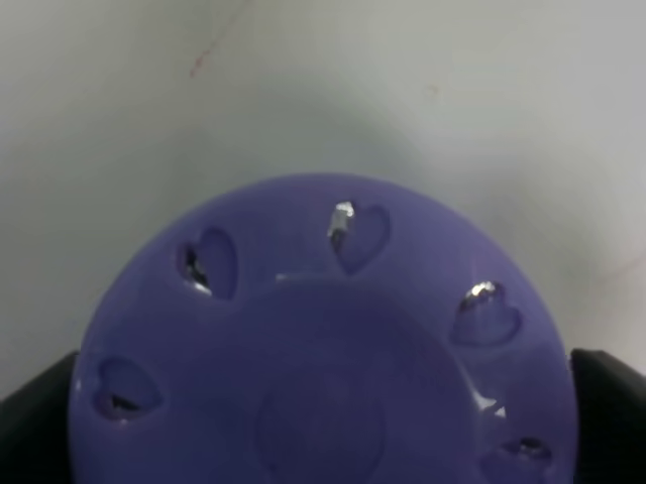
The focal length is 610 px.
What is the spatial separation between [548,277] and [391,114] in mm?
51

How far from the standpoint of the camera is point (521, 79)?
0.138 m

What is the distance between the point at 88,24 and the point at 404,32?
7.1 centimetres

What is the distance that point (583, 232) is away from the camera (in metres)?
0.138

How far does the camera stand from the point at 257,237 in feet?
0.280

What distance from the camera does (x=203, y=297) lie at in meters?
0.085

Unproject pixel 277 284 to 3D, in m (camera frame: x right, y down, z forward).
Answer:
(-0.006, 0.005, 0.085)

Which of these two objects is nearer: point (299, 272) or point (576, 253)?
point (299, 272)

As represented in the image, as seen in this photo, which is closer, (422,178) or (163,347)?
(163,347)

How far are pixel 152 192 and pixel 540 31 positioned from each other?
0.094 meters

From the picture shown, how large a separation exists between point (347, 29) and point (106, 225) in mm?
70

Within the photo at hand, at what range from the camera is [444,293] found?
0.281 ft

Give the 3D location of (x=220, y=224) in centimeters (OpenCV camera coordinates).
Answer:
(-1.4, -0.3, 8.6)

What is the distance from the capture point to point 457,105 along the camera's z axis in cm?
13.8

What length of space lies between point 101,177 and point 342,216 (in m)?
0.073

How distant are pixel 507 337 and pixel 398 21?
3.25 inches

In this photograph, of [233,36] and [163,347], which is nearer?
[163,347]

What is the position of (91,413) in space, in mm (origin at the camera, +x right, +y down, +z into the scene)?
(-32, 23, 85)

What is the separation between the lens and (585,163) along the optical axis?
13.8 cm

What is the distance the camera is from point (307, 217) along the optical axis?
86mm

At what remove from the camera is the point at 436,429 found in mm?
85
